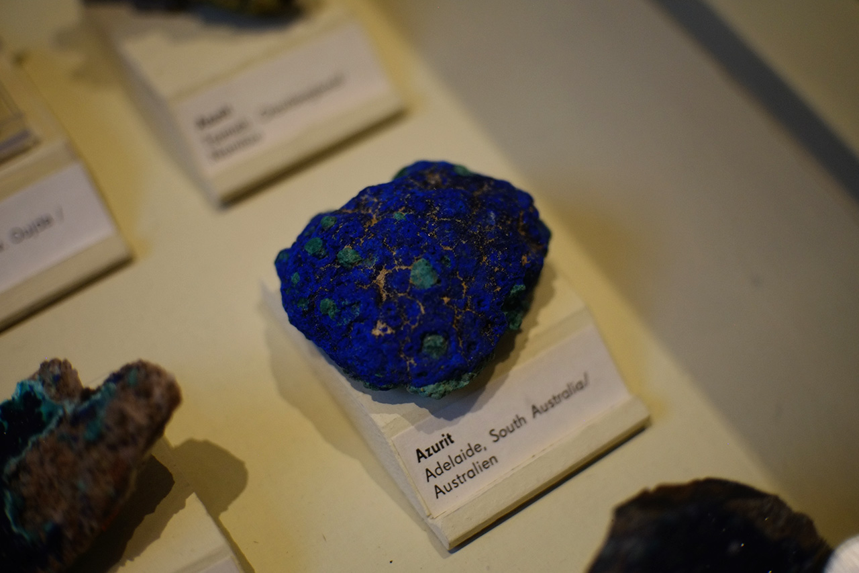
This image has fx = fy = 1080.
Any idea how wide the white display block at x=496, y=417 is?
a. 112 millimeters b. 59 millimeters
b

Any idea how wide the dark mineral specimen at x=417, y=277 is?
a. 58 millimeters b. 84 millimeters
a

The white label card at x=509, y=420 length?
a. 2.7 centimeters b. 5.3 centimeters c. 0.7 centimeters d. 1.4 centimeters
b

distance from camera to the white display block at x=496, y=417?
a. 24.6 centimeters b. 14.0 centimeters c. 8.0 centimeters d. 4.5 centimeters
a

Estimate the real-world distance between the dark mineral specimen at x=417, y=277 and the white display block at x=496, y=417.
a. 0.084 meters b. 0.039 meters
b

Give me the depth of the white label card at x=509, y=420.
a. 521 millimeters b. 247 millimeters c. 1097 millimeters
b

